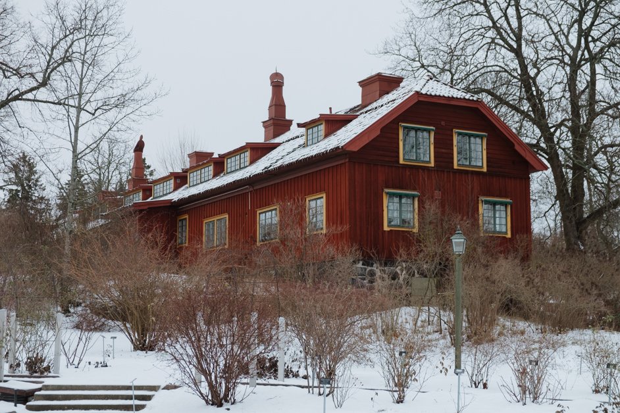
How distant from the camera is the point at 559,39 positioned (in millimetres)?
29078

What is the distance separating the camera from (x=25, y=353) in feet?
54.5

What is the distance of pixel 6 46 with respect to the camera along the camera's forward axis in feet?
71.5

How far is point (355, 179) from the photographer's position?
23609mm

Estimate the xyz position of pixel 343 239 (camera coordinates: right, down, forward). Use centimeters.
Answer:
(100, 98, 2331)

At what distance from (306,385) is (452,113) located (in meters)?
14.3

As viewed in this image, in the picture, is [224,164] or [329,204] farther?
[224,164]

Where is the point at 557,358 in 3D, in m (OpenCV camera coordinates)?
(5.51, 3.37, 17.17)

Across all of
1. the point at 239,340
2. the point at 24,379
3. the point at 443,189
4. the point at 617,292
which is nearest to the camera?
the point at 239,340

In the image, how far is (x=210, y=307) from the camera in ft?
40.9

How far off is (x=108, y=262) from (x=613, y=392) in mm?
12546

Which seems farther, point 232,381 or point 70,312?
point 70,312

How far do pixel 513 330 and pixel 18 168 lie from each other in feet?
47.5

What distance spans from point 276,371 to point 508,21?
20.4 m

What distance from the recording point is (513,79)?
98.6 ft

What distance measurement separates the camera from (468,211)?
2545cm

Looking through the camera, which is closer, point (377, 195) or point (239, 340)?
point (239, 340)

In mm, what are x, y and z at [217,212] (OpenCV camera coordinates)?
(-3755, 227, 31359)

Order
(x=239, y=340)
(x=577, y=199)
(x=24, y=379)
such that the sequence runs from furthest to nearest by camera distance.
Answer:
(x=577, y=199) > (x=24, y=379) > (x=239, y=340)

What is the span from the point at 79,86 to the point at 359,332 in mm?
14434

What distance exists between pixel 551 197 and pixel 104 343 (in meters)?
26.2

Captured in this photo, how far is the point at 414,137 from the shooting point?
25.2 metres

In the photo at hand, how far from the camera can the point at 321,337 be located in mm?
13289
